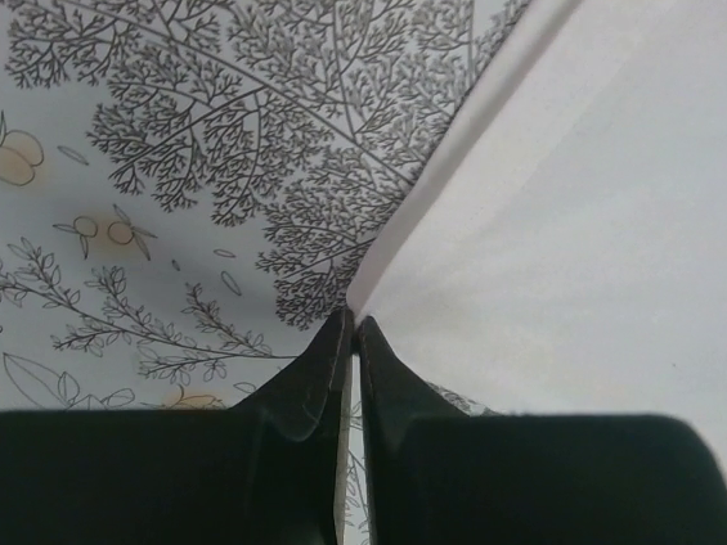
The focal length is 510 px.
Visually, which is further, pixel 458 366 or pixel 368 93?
pixel 458 366

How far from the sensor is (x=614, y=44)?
128 mm

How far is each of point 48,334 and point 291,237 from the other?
79 mm

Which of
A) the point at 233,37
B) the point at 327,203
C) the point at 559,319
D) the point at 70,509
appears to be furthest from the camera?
the point at 559,319

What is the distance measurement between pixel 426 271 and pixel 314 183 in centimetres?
4.2

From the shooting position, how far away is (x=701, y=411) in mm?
192

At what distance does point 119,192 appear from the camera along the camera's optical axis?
0.433 ft

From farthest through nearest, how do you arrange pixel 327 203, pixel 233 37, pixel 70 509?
pixel 327 203, pixel 233 37, pixel 70 509

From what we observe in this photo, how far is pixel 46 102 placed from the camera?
0.395 ft

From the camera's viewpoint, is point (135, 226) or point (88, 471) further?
point (135, 226)

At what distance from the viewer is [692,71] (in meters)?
0.133

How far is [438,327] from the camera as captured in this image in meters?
0.159

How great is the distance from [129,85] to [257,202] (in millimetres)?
42

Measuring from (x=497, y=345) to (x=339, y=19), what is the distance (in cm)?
10.8

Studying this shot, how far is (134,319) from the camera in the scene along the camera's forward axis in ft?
0.490

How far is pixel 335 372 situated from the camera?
99 millimetres

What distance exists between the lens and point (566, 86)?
132mm

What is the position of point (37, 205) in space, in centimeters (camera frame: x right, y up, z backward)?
(-8.6, 1.8, -13.1)

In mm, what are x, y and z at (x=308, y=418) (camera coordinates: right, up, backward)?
(-8, -22, -75)

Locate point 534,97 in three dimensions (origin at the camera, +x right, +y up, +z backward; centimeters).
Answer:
(4.5, 4.6, -13.2)

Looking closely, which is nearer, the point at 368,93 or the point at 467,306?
the point at 368,93

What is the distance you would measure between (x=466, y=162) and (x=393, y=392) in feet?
0.246

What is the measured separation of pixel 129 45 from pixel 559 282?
0.444 ft
